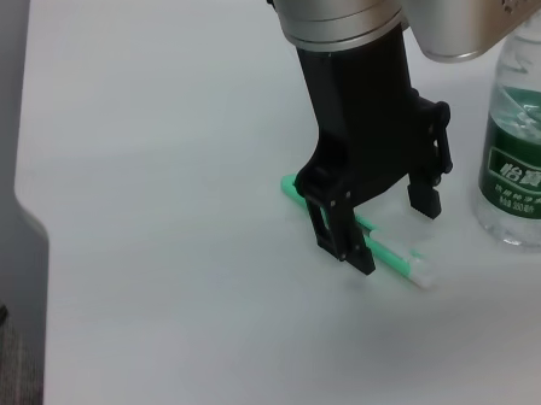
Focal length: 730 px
more distant: point (x=185, y=134) or point (x=449, y=264) ... point (x=185, y=134)
the green label @ (x=534, y=174) z-depth ... 387mm
camera proximity point (x=269, y=30) vs point (x=145, y=357) ... point (x=145, y=357)
distance to point (x=211, y=64) minus distance to point (x=510, y=17) ... 353mm
depth to point (x=79, y=119) ... 562mm
